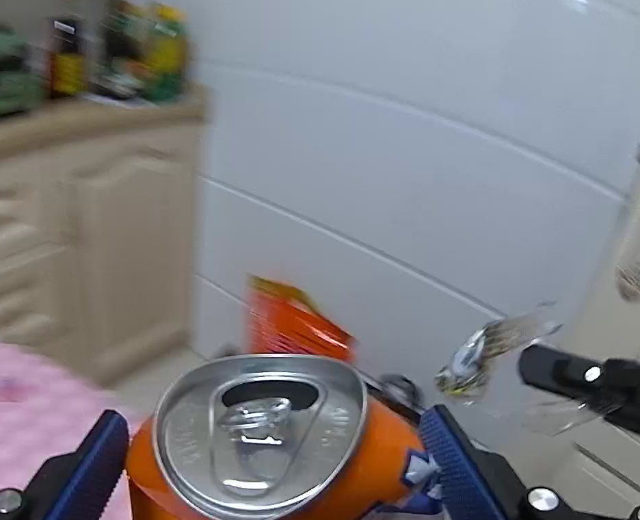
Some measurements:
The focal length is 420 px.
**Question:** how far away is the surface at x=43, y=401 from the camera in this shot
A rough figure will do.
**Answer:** About 0.25 meters

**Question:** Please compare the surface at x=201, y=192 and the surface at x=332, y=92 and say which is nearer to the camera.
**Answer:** The surface at x=332, y=92

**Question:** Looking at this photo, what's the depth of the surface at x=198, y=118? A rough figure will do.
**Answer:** About 0.97 meters

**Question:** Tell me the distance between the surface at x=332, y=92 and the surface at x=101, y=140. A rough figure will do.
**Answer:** About 0.48 meters

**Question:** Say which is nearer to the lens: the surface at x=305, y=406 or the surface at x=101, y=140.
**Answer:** The surface at x=305, y=406

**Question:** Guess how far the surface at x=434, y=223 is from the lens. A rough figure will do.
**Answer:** About 0.77 meters

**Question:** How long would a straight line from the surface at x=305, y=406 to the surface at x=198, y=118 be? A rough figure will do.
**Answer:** About 1.00 meters

